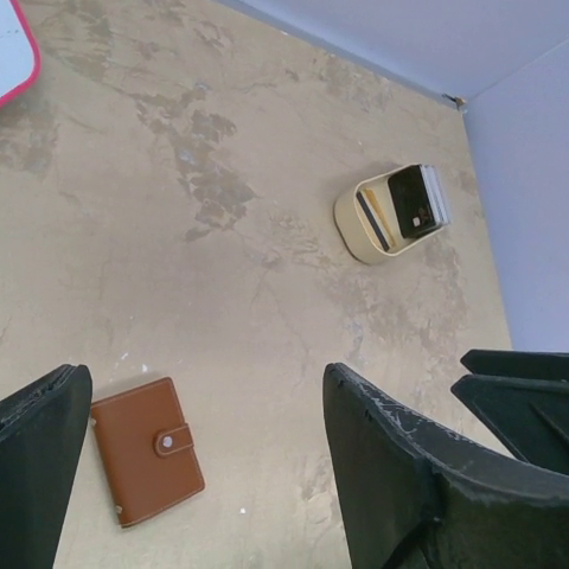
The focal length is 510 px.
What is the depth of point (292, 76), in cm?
68.4
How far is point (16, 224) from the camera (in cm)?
43.6
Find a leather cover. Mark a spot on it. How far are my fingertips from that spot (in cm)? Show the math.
Where the fingertips would meet: pixel (205, 375), depth ≈ 14.8 cm
Leather cover: pixel (141, 429), depth ≈ 42.8 cm
Forward = object depth - fingertip depth = 42.8 - 14.8 = 28.0 cm
Right of the fingertips ≈ -6.8 cm
Down from the fingertips ≈ 9.3 cm
Total distance = √(forward² + right² + down²) = √(28.0² + (-6.8)² + 9.3²) = 30.3 cm
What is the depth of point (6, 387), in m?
0.399
